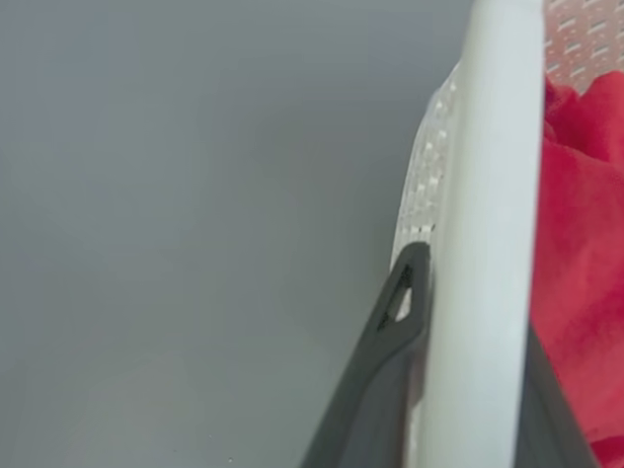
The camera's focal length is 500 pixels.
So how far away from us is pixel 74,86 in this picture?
~9.1 inches
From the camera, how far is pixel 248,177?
~9.0 inches
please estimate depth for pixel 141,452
~8.5 inches
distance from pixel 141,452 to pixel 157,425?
~0.4 inches
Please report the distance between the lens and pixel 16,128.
~9.0 inches
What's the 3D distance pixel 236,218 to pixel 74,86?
~3.4 inches
